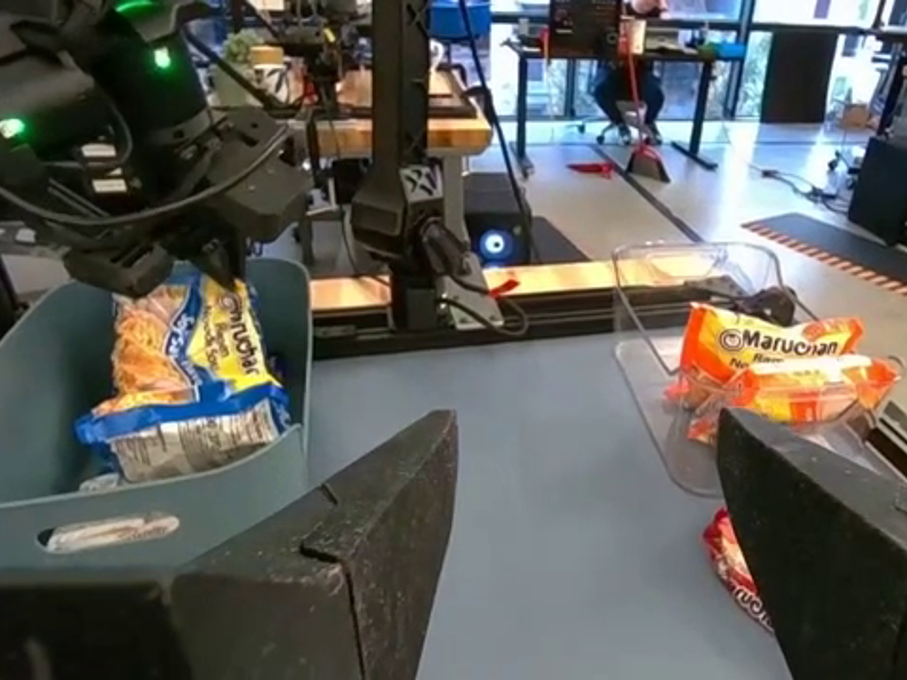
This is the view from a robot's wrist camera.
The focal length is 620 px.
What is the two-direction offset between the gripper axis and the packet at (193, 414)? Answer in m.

0.214 to the left, 0.112 down

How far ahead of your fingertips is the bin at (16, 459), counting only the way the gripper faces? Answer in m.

0.220

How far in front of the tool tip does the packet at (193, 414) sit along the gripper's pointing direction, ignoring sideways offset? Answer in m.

0.220

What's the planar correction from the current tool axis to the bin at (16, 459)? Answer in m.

0.328 to the left, 0.143 down

